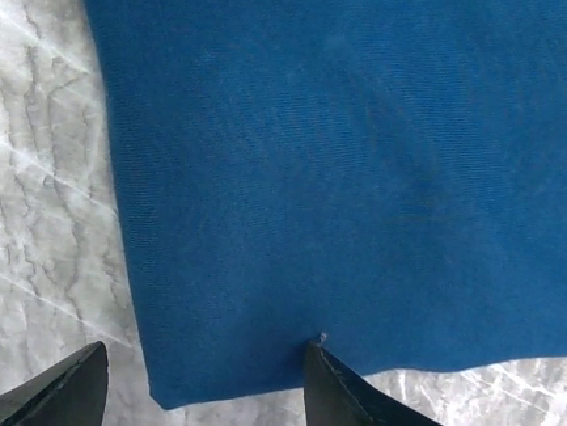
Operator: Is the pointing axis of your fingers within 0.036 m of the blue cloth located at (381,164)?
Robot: no
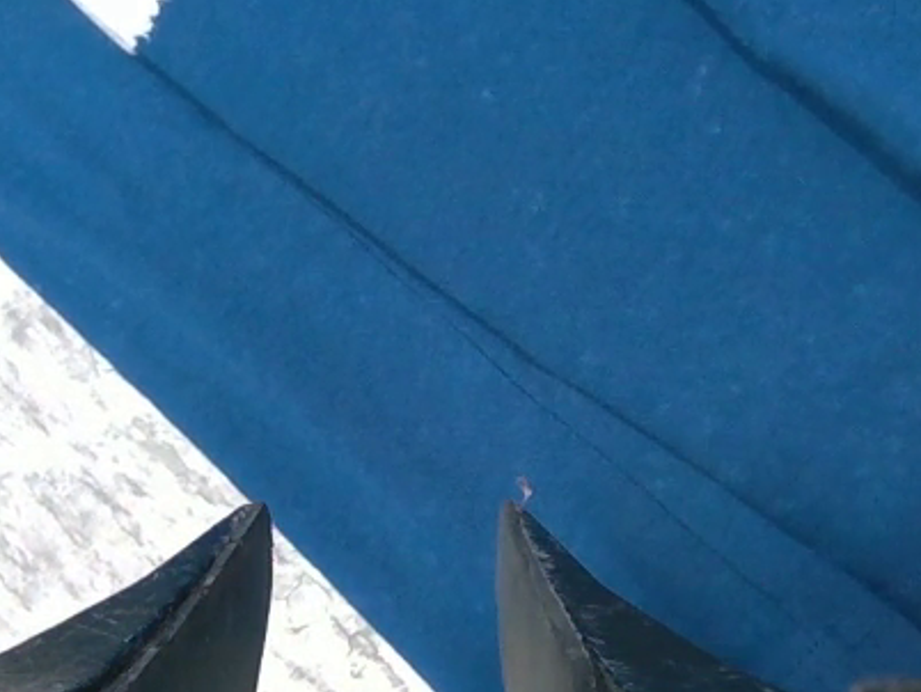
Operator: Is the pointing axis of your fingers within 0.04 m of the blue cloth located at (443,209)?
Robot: yes
